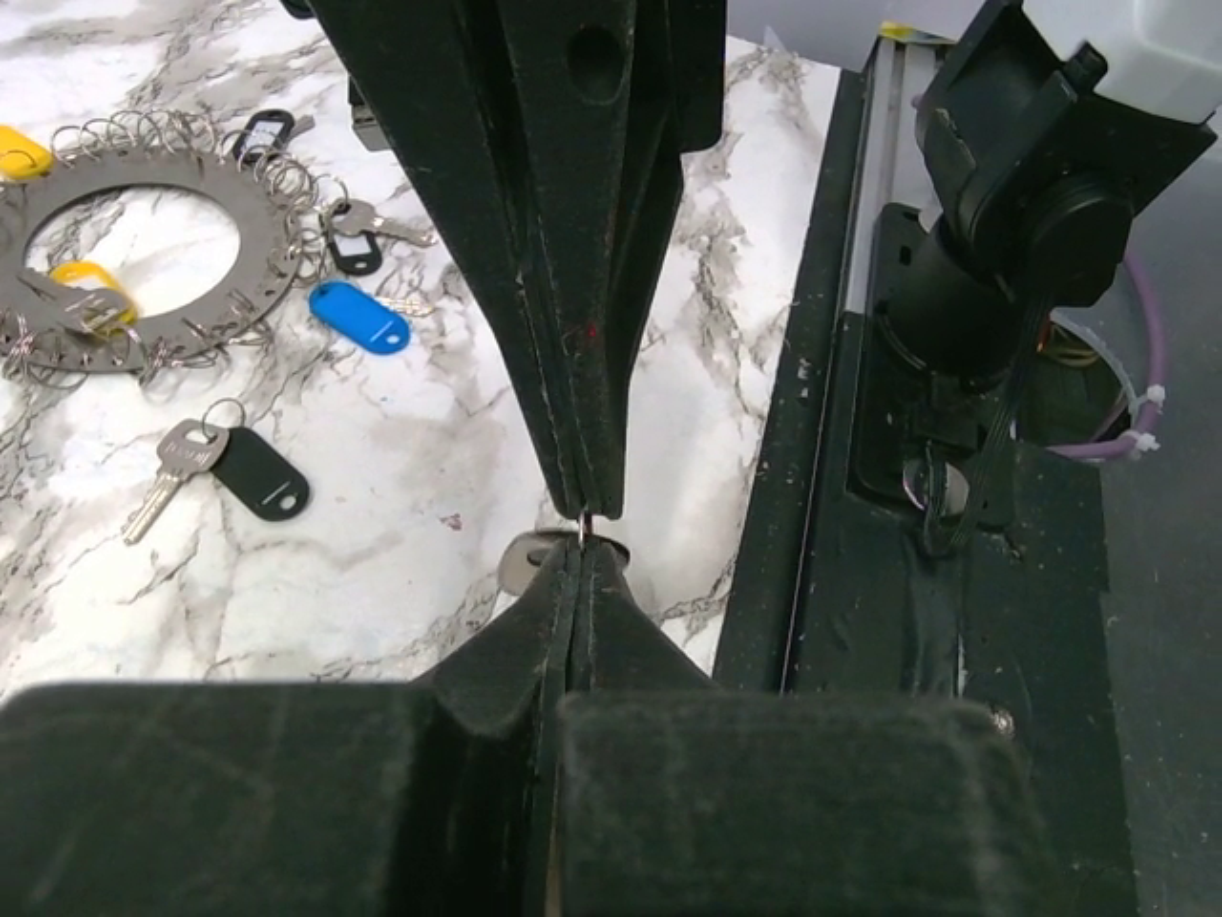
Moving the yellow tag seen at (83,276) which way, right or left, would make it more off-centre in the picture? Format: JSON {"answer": "left"}
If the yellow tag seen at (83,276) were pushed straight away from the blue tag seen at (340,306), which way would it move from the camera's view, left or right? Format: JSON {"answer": "left"}
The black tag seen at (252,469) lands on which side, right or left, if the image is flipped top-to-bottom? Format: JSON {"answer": "left"}
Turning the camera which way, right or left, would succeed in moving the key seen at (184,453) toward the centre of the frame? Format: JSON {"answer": "left"}
